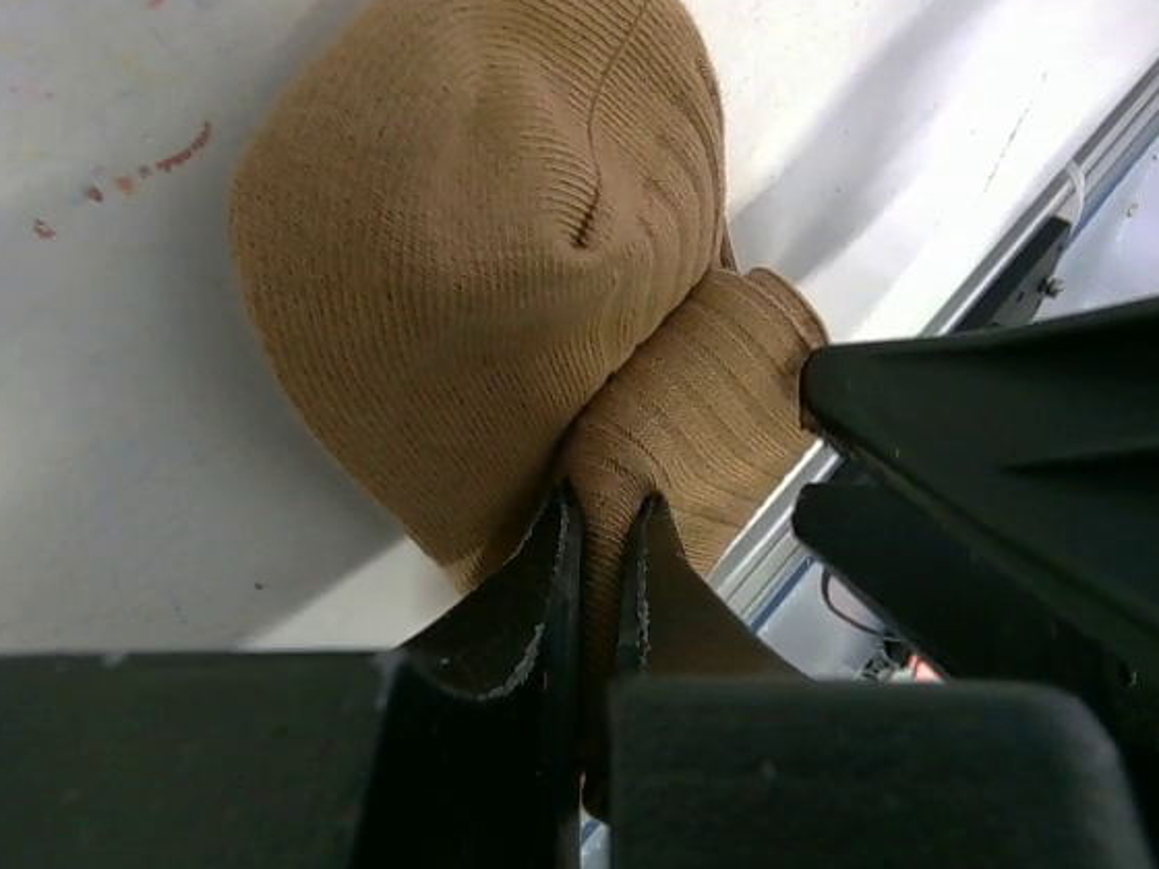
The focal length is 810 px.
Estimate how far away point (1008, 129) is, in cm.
28.5
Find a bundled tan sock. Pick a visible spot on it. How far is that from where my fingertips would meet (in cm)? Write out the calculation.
Where the fingertips would meet: pixel (616, 509), depth ≈ 14.9 cm
Bundled tan sock: pixel (479, 210), depth ≈ 10.1 cm
Ahead = object depth − fingertip depth = 10.1 − 14.9 = -4.8 cm
Right of the fingertips ≈ -1.5 cm
Down from the fingertips ≈ -4.3 cm
Straight-line distance = √(ahead² + right² + down²) = √((-4.8)² + (-1.5)² + (-4.3)²) = 6.6 cm
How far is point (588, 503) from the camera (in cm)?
13.3
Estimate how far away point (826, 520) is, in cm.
17.8
